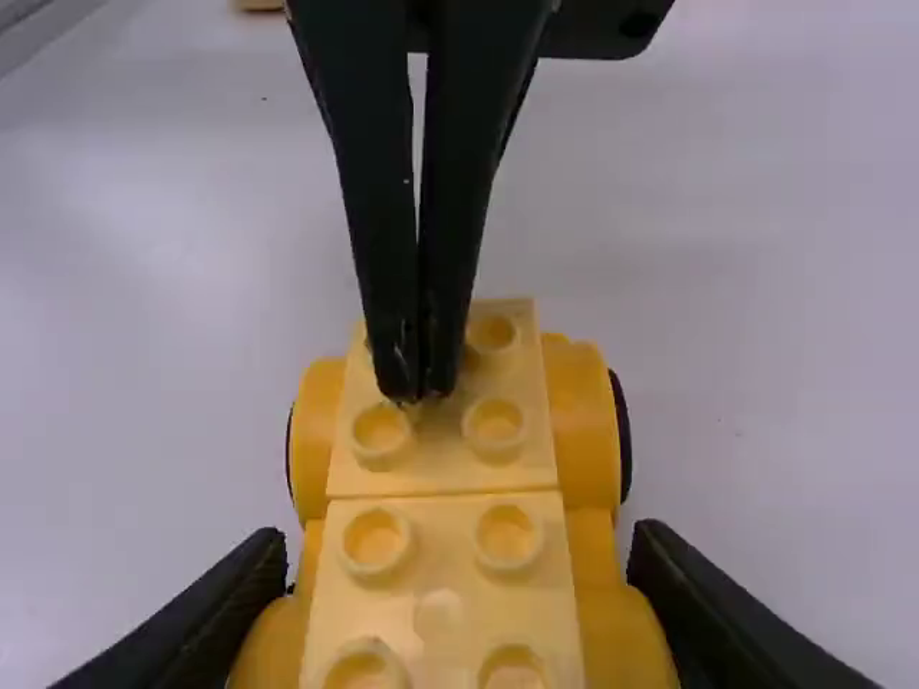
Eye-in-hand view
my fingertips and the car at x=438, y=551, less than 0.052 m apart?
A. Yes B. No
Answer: A. Yes
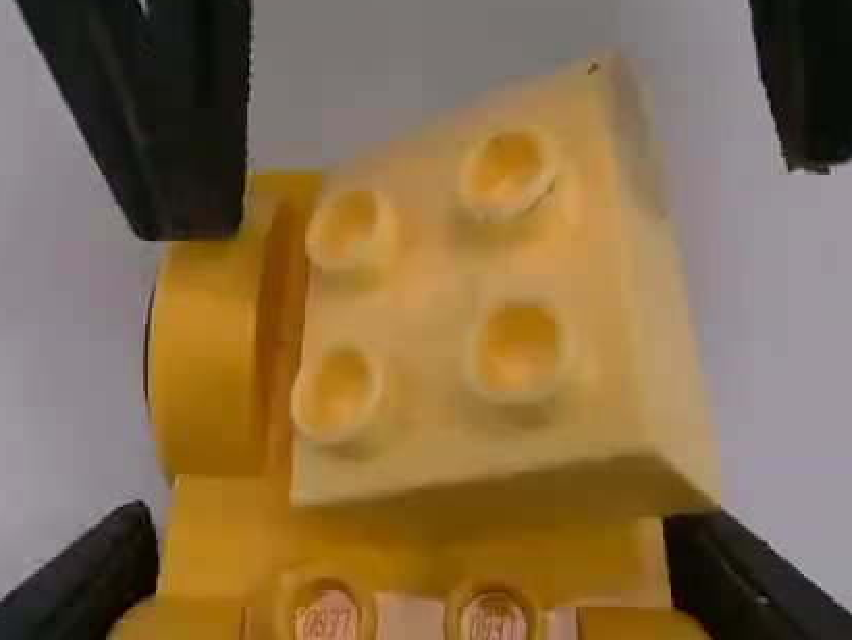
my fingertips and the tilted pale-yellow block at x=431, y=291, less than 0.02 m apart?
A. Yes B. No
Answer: B. No
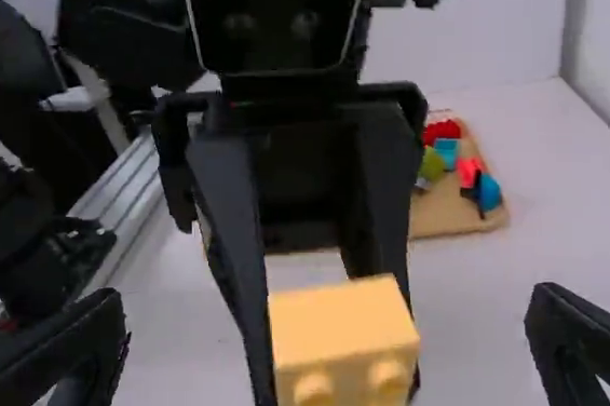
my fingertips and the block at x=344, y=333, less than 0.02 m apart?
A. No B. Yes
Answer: B. Yes
